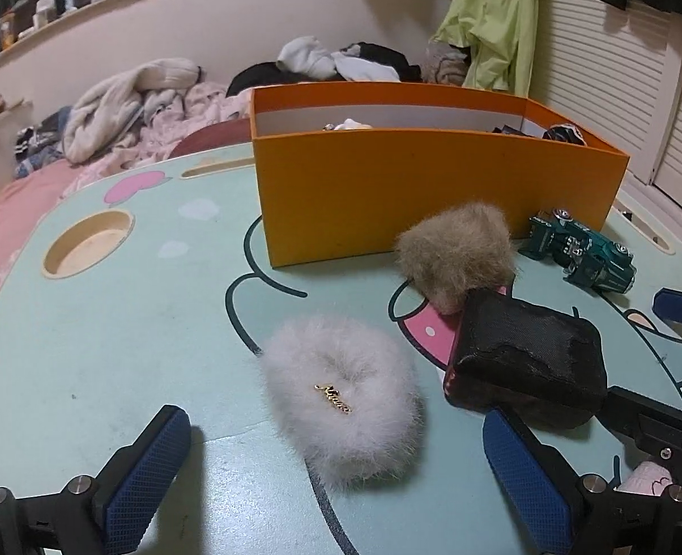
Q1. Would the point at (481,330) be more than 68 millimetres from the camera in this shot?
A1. yes

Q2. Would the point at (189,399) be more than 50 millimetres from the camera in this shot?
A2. yes

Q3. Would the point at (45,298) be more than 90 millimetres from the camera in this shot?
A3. yes

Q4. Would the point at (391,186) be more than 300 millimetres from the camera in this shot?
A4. no

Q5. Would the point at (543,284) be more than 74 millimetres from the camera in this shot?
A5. yes

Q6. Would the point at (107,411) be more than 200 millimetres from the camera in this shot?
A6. no

